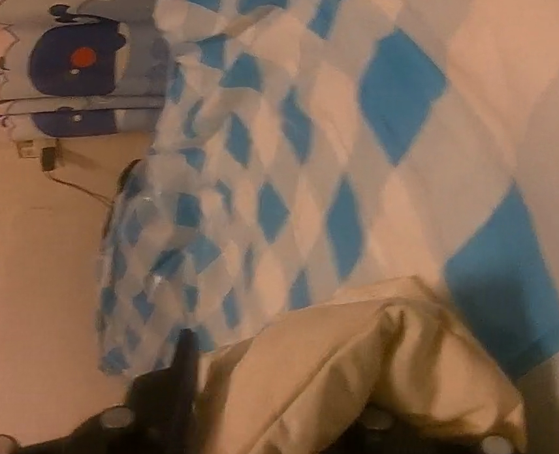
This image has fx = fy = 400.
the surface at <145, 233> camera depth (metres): 0.699
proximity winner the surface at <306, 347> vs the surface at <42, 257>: surface at <306, 347>
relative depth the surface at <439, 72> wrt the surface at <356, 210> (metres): -0.090
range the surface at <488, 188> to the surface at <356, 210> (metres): 0.118
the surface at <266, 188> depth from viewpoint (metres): 0.424
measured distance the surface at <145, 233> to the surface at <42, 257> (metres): 0.704
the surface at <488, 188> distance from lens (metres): 0.125
